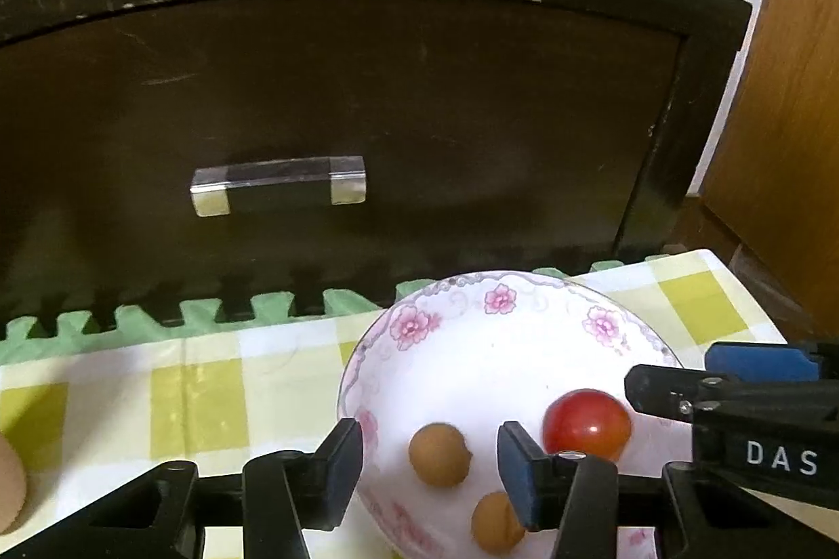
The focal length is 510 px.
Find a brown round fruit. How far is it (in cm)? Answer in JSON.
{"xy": [439, 454], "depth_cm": 21.6}
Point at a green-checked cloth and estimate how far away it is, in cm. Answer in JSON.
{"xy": [115, 399], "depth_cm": 24.1}
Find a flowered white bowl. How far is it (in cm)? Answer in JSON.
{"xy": [502, 332], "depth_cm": 28.9}
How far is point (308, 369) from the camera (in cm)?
27.4
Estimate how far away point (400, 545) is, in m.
0.184
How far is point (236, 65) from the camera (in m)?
0.206
